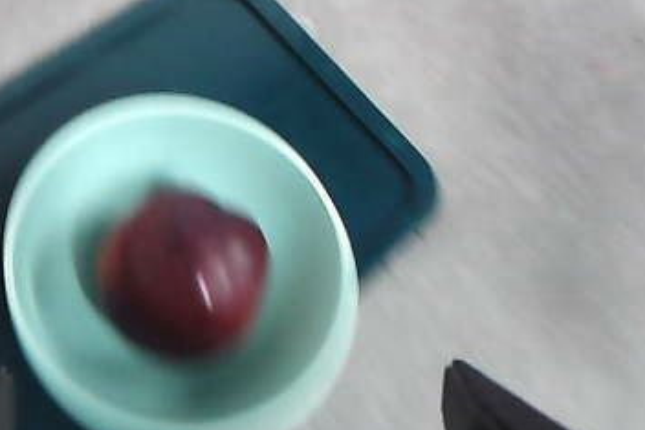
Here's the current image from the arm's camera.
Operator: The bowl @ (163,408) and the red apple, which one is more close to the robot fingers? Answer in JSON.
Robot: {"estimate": "red apple"}
